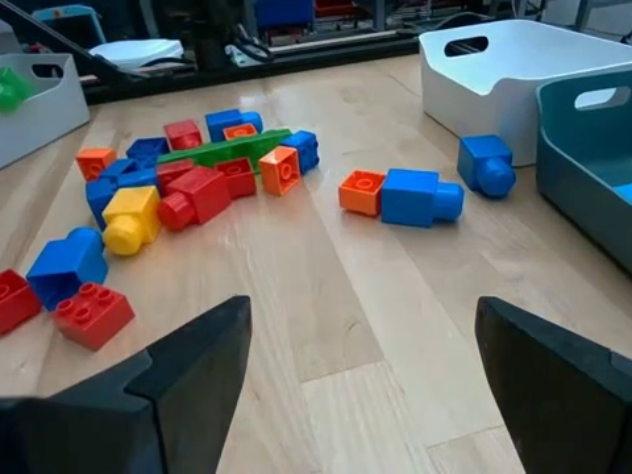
**Working leftmost-first in the camera view, which should be grasped before the other, the small red block @ 0,300 or the small orange block @ 361,186?**
the small red block

**If a spotlight crossed the photo starting at the right edge, would it light the small red block @ 0,300 before or after lighting the centre?**
after

**If I tell you to grab whichever is farther left in the image, which do you take, the small orange block @ 361,186 or the small blue block @ 71,265?**
the small blue block

